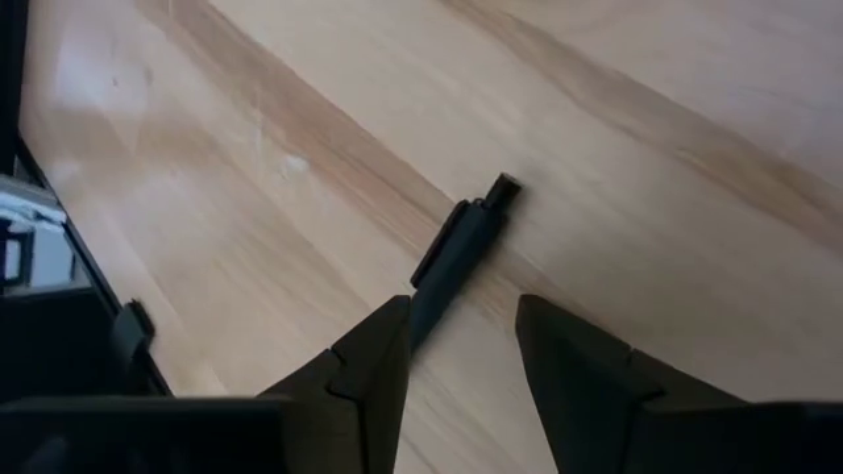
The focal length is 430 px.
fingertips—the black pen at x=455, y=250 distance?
1.6 centimeters in a straight line.
